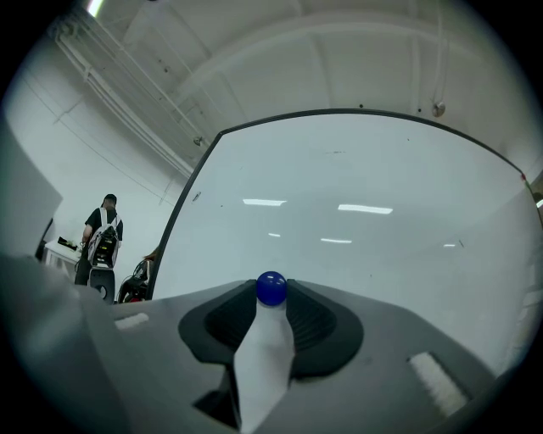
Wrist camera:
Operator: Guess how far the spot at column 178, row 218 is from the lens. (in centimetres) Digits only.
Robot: 18.0
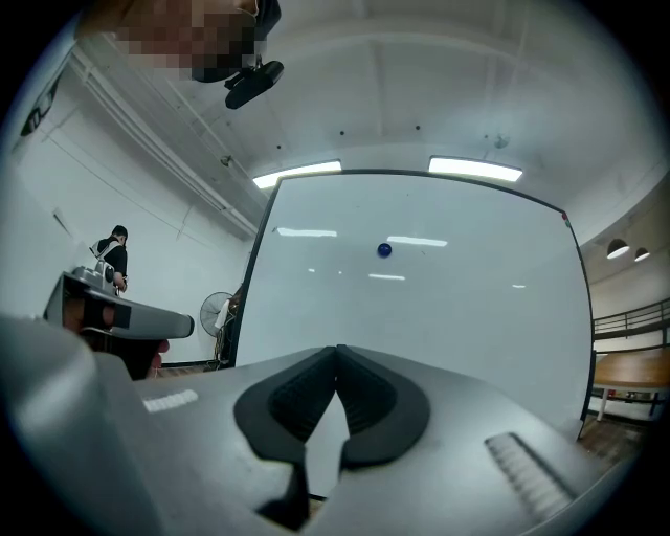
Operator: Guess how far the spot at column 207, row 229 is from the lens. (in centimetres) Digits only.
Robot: 226.8
